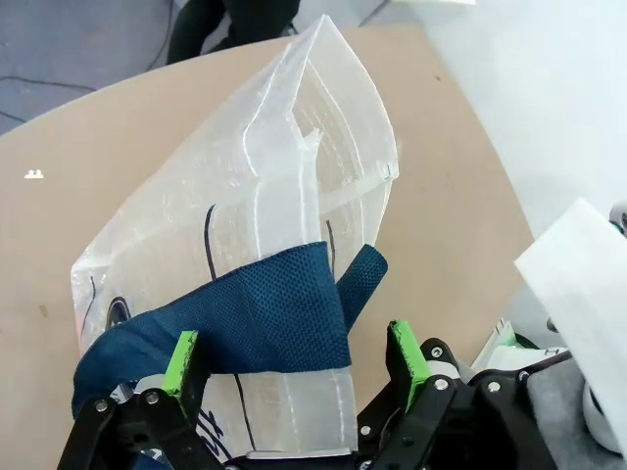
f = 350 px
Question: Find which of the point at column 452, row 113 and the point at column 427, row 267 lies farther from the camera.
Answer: point at column 452, row 113

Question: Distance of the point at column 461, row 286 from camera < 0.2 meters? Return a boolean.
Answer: False

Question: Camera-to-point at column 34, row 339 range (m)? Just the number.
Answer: 0.255

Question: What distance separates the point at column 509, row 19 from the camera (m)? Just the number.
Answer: 0.859

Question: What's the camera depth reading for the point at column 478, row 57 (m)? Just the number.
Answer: 1.008

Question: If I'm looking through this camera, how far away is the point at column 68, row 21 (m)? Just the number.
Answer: 1.055

